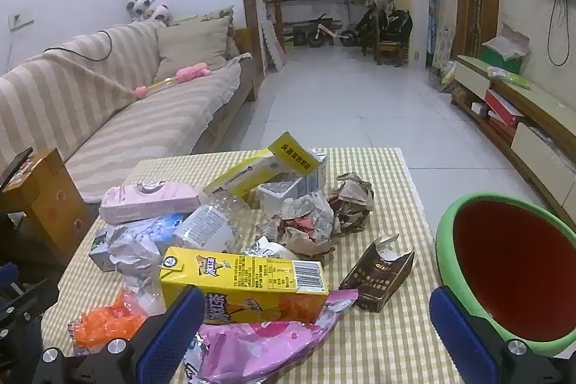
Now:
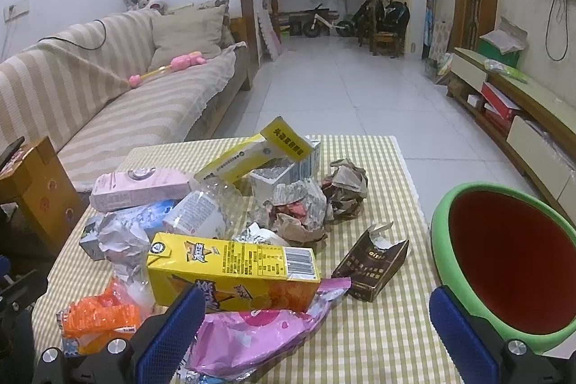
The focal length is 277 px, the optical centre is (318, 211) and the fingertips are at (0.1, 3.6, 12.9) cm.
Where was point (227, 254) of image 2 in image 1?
[238, 268]
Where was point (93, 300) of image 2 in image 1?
[104, 310]
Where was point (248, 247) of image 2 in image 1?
[258, 261]
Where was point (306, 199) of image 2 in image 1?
[314, 213]
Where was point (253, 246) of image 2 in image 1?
[263, 260]
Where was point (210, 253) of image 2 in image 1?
[222, 267]
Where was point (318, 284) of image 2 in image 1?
[326, 296]
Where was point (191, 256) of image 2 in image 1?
[203, 270]
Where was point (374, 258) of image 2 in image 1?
[381, 270]
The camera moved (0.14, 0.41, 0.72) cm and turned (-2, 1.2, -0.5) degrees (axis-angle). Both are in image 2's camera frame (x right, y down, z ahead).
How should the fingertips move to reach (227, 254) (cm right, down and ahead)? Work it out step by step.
Same point in image 1: (238, 268)
Lens distortion: small
With the camera's turn undone = (238, 268) rotated by (2, -1.2, 0.5) degrees = (232, 258)
Shift in x = 232 - 227 = 5 px, too small to triangulate
Estimated depth ≈ 19.5 cm
Right of the camera ≈ -6.7 cm
Down from the camera ≈ 3.1 cm
From the fingertips = (right, down, depth) - fingertips = (-6.7, 3.1, 19.5) - (0.1, 3.6, 12.9) = (-6.8, -0.5, 6.6) cm
Between the fingers? no
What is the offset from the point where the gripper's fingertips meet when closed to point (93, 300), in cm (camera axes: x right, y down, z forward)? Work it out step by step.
Same point in image 1: (104, 310)
Lens distortion: too large to triangulate
Estimated depth ≈ 20.0 cm
Right of the camera ≈ -22.8 cm
Down from the camera ≈ 9.0 cm
From the fingertips = (right, down, depth) - fingertips = (-22.8, 9.0, 20.0) - (0.1, 3.6, 12.9) = (-22.9, 5.4, 7.1) cm
Between the fingers? no
